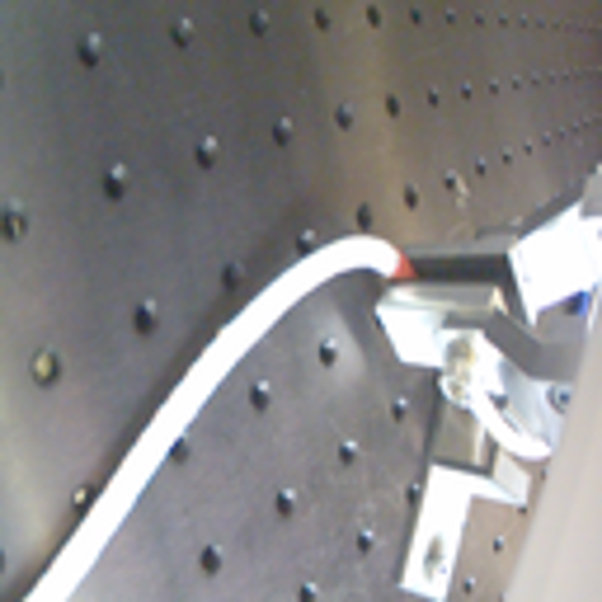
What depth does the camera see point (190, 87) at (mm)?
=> I'd estimate 118 mm.
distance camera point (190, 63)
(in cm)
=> It's 11.8 cm away.
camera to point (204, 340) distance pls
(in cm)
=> About 11.9 cm.
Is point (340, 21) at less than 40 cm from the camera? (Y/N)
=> Y
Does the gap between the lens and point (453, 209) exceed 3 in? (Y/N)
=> Y
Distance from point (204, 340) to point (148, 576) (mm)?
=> Estimated: 45 mm.
